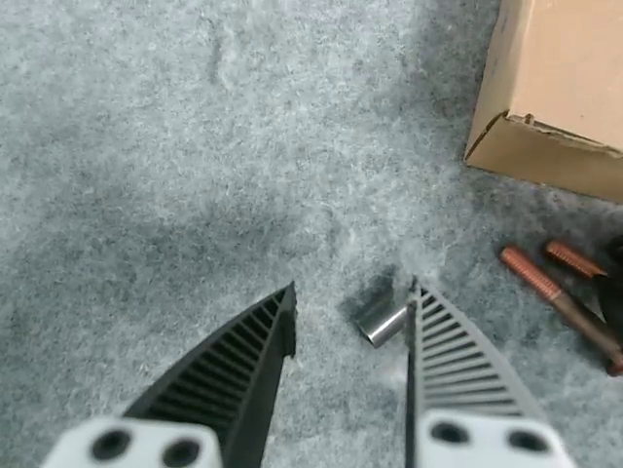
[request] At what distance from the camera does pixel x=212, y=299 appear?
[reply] 20.1 cm
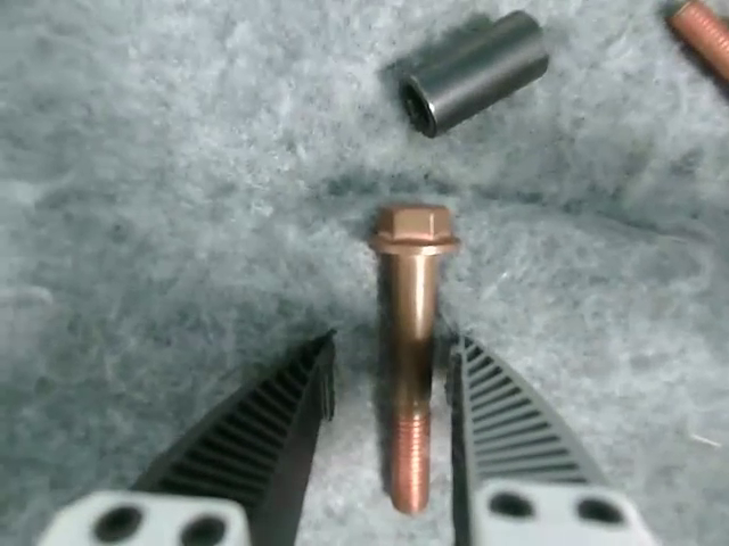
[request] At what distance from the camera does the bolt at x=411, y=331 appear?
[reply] 12.1 cm
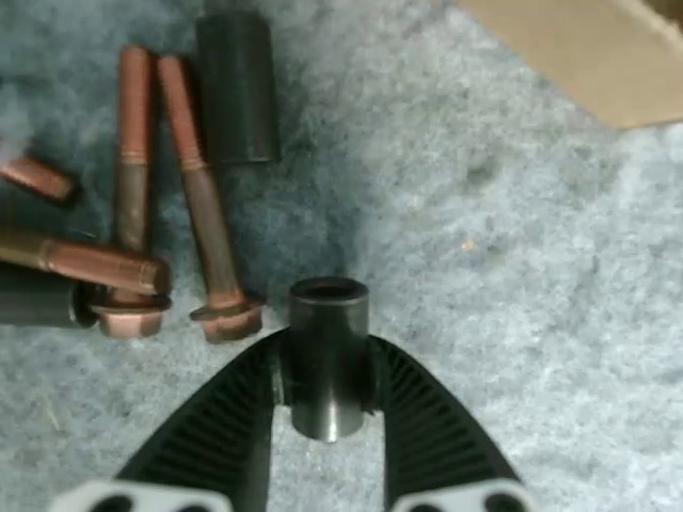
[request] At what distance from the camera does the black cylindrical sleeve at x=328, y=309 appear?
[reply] 10.5 cm
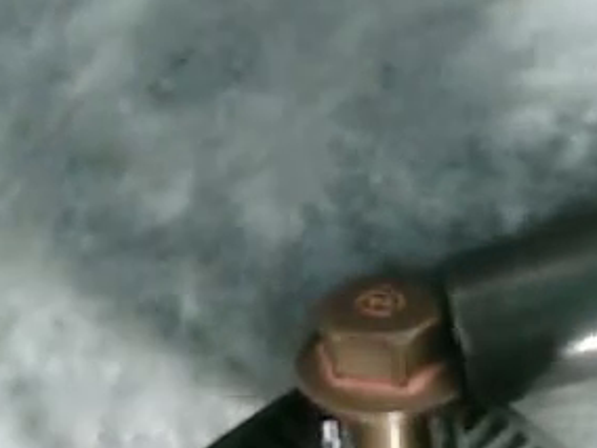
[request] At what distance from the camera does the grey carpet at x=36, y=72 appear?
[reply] 10.1 cm
